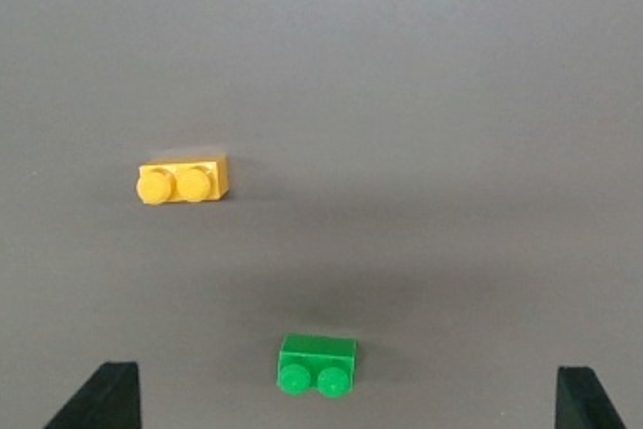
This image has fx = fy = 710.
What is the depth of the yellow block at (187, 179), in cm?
54.6
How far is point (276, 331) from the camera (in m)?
0.623
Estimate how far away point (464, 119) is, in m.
0.605
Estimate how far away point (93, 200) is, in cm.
60.5
